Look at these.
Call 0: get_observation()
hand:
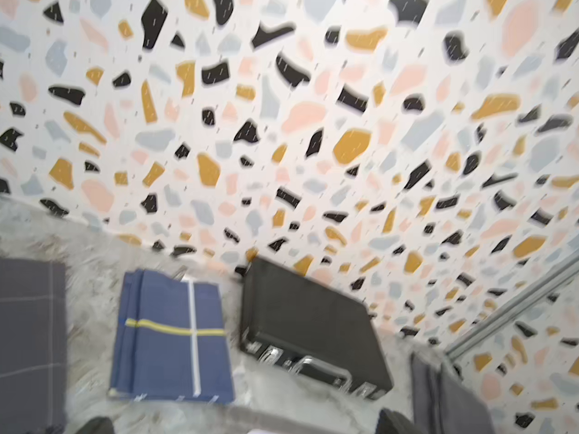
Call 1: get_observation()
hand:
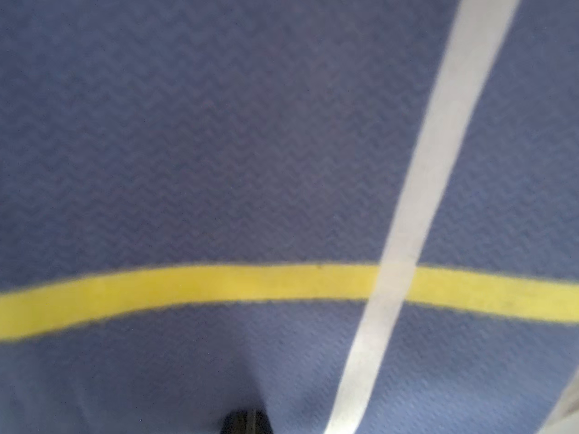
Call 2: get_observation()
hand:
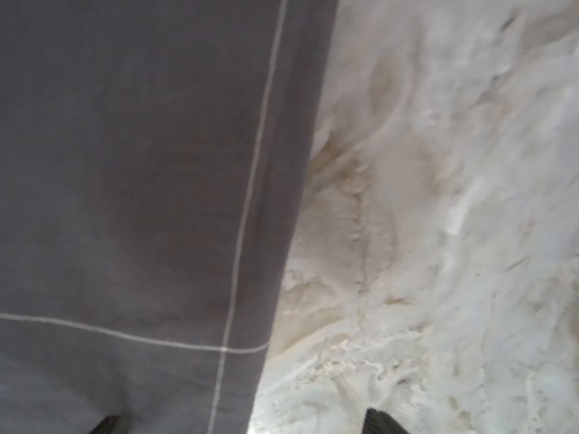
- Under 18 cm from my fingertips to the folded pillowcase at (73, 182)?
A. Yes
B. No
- A
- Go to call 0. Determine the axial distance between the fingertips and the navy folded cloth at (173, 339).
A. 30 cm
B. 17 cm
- A
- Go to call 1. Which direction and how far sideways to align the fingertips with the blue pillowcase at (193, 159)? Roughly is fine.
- 1 cm left
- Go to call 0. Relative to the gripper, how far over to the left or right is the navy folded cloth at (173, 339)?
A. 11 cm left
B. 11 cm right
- A
